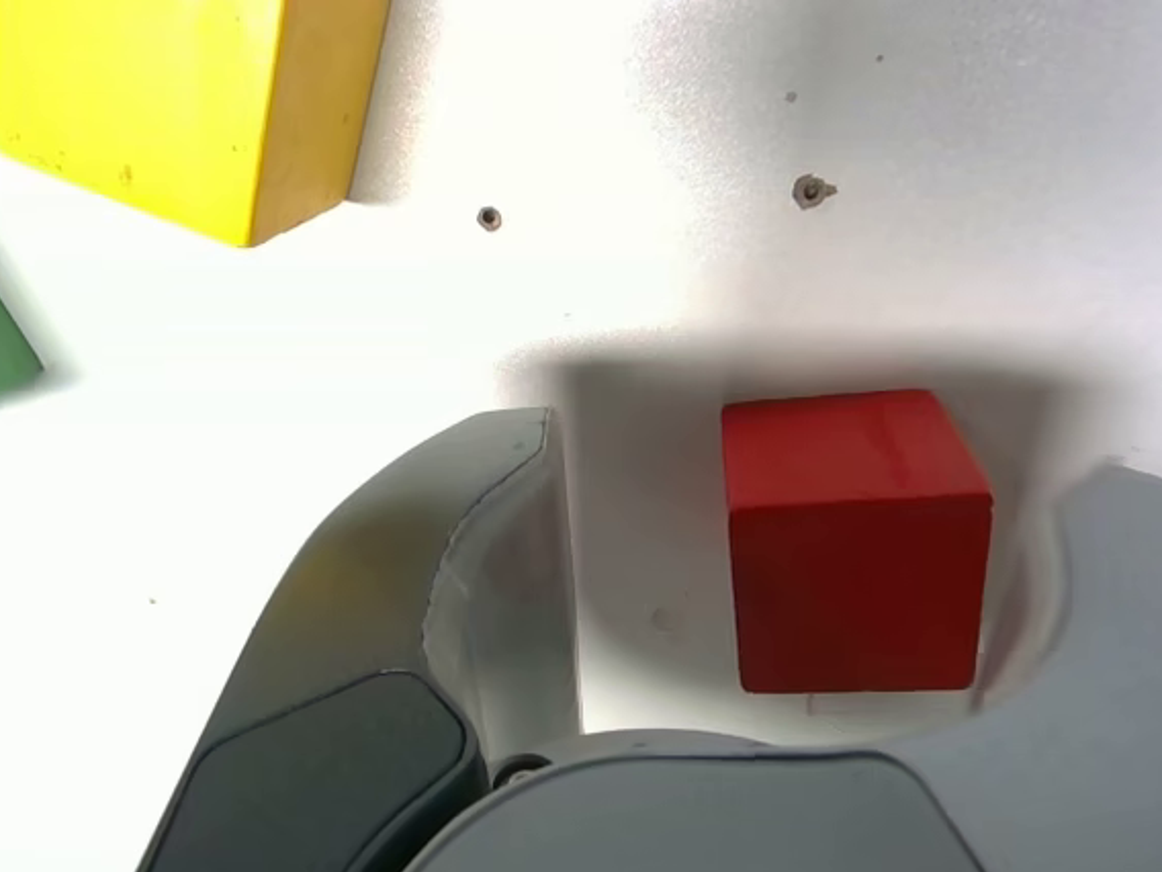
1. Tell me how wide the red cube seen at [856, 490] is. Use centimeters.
3.7 cm.
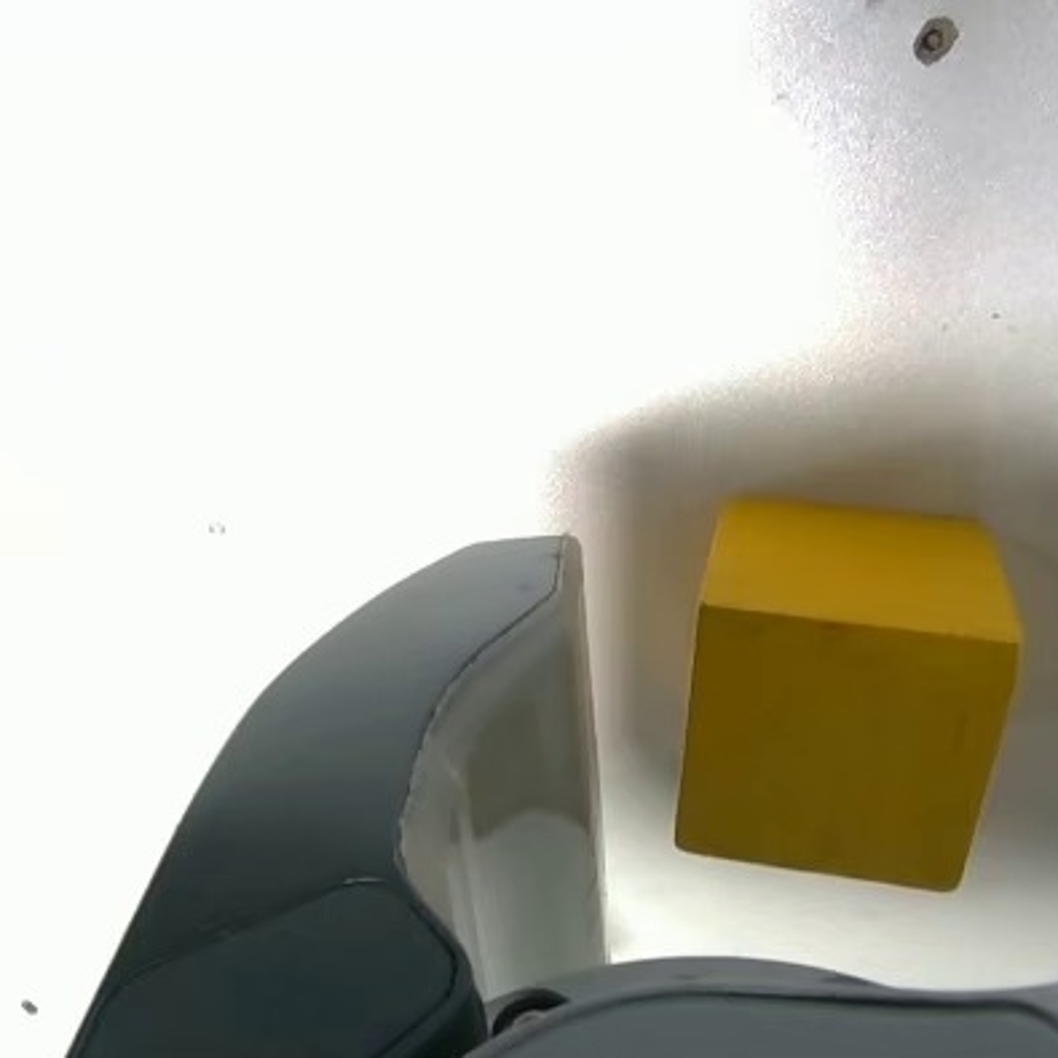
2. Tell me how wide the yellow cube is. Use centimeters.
3.9 cm.
